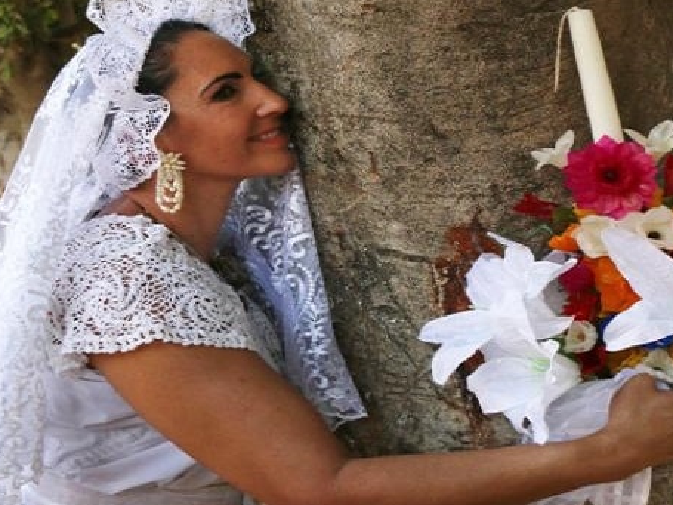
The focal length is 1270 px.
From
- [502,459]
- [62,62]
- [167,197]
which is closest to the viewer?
[502,459]

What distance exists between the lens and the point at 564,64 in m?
2.21

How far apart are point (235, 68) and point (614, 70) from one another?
70cm

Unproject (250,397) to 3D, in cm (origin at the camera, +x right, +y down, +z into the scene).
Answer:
(-14, 24, 211)

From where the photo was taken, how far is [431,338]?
206cm

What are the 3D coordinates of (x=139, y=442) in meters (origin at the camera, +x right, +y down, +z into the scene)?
(-0.38, 0.37, 2.44)

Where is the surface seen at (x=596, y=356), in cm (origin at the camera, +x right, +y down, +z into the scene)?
(40, 16, 197)

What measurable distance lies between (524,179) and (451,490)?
57cm

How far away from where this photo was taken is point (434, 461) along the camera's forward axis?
2.04 metres

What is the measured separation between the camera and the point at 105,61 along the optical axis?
2436mm

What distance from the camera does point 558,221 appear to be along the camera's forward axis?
205 cm

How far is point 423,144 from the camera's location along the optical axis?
2267 mm

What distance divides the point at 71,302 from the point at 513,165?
0.82 metres

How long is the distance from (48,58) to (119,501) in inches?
245

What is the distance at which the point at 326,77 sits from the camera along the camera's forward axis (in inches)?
93.4

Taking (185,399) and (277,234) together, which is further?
(277,234)

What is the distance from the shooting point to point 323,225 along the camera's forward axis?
2.47 m

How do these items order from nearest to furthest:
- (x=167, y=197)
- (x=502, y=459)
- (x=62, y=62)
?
(x=502, y=459), (x=167, y=197), (x=62, y=62)

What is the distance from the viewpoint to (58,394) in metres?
2.41

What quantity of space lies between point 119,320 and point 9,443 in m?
0.32

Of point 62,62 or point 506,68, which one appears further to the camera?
point 62,62

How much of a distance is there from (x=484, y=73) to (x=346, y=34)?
0.86 feet

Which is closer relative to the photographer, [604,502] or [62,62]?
[604,502]
